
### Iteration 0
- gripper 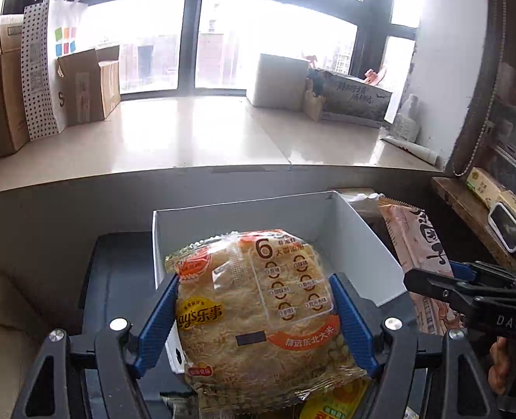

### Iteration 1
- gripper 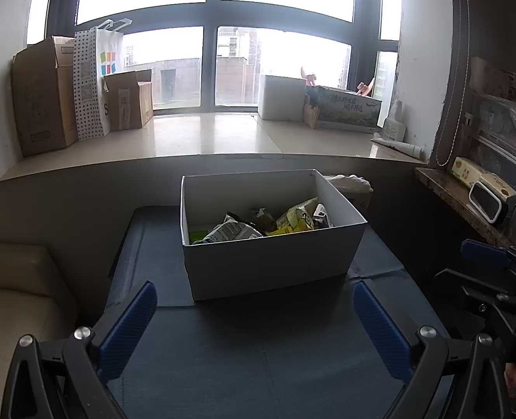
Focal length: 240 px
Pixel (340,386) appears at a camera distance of 24.3 cm.
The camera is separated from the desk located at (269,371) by 26.4 cm.
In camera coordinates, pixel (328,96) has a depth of 79.2 cm.
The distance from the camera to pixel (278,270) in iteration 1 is 35.9 cm.
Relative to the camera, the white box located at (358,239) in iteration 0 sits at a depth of 34.3 cm.
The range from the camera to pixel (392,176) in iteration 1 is 66.6 cm.
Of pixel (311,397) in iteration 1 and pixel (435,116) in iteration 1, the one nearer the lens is pixel (311,397) in iteration 1.
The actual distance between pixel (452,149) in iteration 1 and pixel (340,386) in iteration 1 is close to 82.2 cm.
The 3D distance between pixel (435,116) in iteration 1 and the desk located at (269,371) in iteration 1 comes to 87.0 cm.
